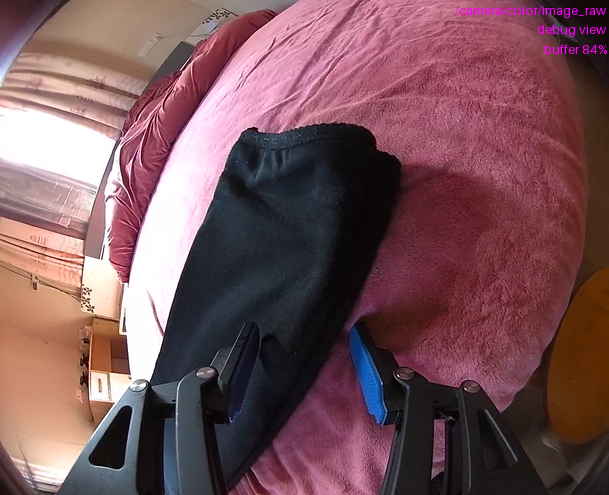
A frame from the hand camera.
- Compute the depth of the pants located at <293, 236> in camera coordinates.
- I'd say 5.3 in.
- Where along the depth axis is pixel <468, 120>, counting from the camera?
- 3.4 in or so.
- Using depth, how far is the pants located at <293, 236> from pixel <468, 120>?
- Looks like 5.0 in.
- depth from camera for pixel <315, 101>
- 7.2 in, roughly.
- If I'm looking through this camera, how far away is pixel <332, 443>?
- About 4.1 in from the camera.
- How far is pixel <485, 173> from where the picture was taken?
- I'd say 3.2 in.
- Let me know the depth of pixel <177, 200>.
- It's roughly 16.7 in from the lens.
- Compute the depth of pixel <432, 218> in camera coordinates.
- I'd estimate 3.9 in.
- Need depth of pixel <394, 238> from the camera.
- Its depth is about 4.4 in.
